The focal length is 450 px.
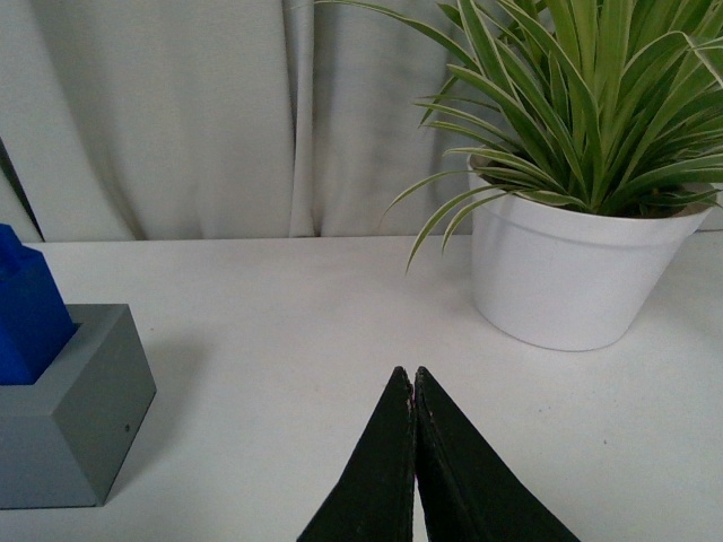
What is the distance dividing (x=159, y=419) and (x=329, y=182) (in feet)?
1.01

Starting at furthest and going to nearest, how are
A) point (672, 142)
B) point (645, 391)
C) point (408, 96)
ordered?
1. point (408, 96)
2. point (645, 391)
3. point (672, 142)

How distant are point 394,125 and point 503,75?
0.561 ft

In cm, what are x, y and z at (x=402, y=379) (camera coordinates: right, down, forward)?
(0.8, 2.1, 9.1)

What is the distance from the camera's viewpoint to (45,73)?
0.41 meters

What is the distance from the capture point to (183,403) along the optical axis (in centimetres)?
33.0

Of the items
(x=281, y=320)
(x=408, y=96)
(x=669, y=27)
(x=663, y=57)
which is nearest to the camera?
(x=663, y=57)

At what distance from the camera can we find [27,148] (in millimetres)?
455

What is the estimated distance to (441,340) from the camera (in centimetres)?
39.5

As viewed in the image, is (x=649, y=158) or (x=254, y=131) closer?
(x=649, y=158)

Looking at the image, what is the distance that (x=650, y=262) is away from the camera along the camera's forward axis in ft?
1.07

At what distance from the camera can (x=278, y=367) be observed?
1.194ft

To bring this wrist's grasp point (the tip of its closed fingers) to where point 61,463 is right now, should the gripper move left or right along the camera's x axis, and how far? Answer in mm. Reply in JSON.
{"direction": "left", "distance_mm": 170}

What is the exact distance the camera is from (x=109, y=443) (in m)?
0.27

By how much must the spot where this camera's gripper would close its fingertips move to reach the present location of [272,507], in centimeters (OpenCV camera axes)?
(-6.0, 11.4, 16.2)

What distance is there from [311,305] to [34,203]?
0.34 meters

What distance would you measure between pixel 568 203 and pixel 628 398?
0.510 ft

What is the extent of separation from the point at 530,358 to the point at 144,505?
0.30 m

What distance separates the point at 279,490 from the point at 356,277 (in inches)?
9.90

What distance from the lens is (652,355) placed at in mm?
382

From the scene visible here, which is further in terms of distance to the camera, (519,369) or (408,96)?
(408,96)

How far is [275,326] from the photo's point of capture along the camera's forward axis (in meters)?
0.41

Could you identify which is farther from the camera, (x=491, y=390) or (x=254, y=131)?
(x=254, y=131)

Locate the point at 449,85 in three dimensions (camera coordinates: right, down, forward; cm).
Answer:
(8.6, -18.8, 44.1)

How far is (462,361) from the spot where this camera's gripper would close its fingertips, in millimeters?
287

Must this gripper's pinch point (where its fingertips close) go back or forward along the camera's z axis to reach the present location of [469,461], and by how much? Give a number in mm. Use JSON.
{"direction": "back", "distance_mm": 31}

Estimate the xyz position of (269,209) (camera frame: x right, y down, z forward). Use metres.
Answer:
(-0.108, -0.078, 0.526)
